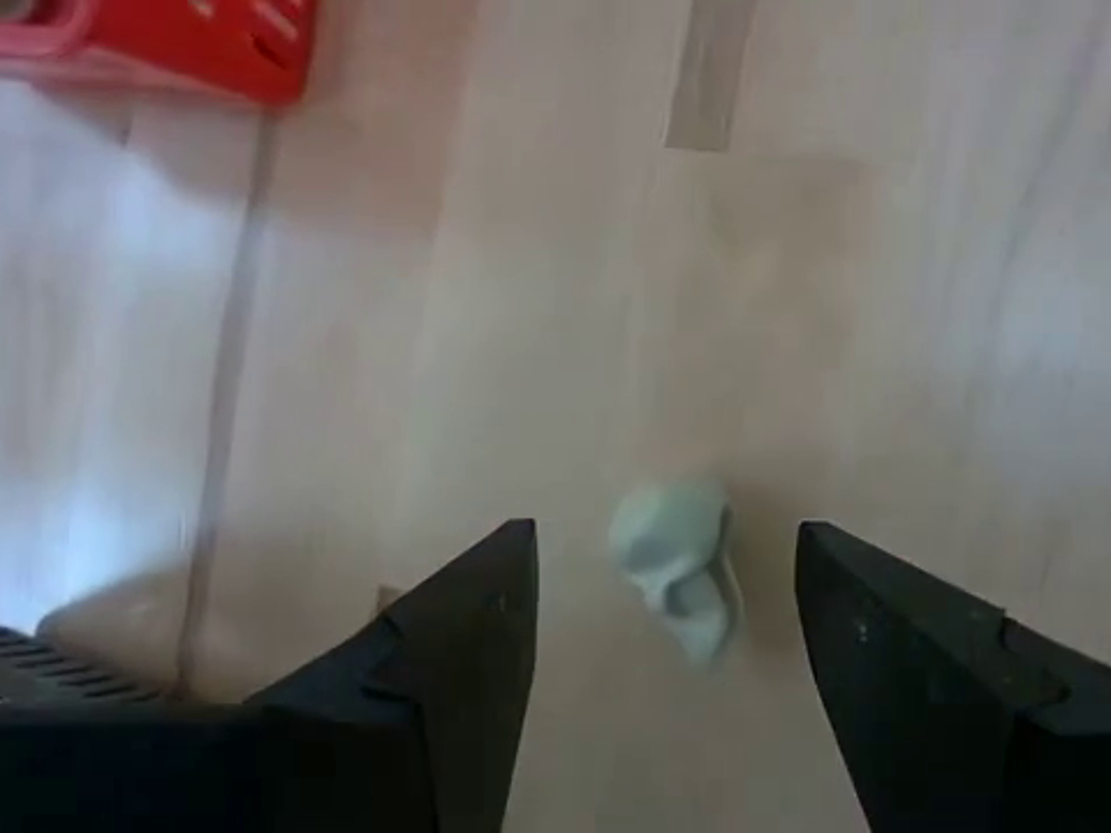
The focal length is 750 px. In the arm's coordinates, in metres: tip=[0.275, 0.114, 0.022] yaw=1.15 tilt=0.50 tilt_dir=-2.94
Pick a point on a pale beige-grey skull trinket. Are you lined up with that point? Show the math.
Pale beige-grey skull trinket: at (674, 572)
Spot straight below the gripper: (701, 537)
Offset right in the picture ≈ -0.005 m
Offset up in the picture ≈ -0.007 m
Picture right, in the arm's axes = (cos(yaw), sin(yaw)) = (cos(1.15), sin(1.15)) = (0.408, 0.913)
Picture up, in the arm's axes = (-sin(yaw), cos(yaw)) = (-0.913, 0.408)
Move = offset right · picture right + offset up · picture up = -0.005 · (0.408, 0.913) + (-0.007) · (-0.913, 0.408) = (0.004, -0.007) m
New position = tip + move = (0.275, 0.114) + (0.004, -0.007) = (0.279, 0.107) m
Length of the move = √(0.004² + (-0.007)²) = 0.008 m
Lined up (within 0.02 m)? 0.008 < 0.02, so yes
